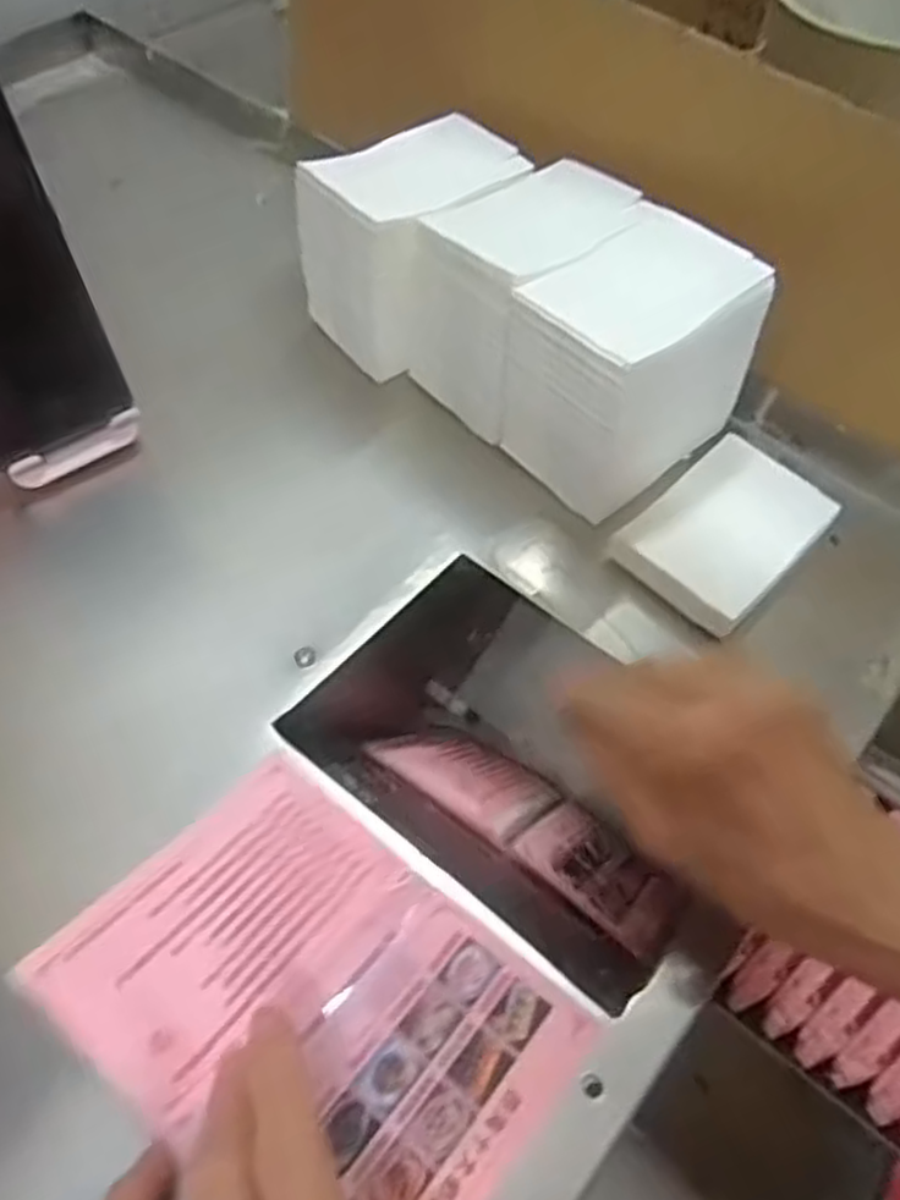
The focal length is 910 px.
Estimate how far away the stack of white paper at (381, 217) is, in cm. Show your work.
Endpoints: (463, 115), (325, 334)
Physical size: about 13.8 cm
Size in pixels = sqrt((463 - 325)^2 + (334 - 115)^2) = 259 px
Depth = focal length * physical size / size in pixels = 910 * 13.8 / 259 = 48.5 cm
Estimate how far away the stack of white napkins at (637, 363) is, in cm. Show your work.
Endpoints: (507, 454), (757, 258)
Physical size: about 15.0 cm
Size in pixels = sqrt((757 - 507)^2 + (454 - 258)^2) = 318 px
Depth = focal length * physical size / size in pixels = 910 * 15.0 / 318 = 42.9 cm
